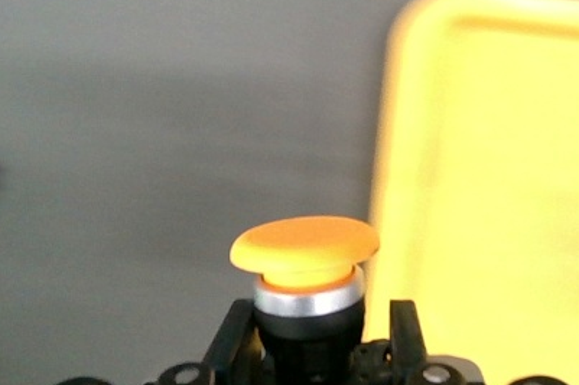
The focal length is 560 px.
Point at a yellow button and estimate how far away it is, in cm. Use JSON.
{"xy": [302, 254], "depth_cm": 13.5}
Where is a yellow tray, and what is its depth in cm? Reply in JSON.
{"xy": [545, 118], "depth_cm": 34.3}
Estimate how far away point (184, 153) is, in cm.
38.0
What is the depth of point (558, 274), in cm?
37.3
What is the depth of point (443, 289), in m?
0.383
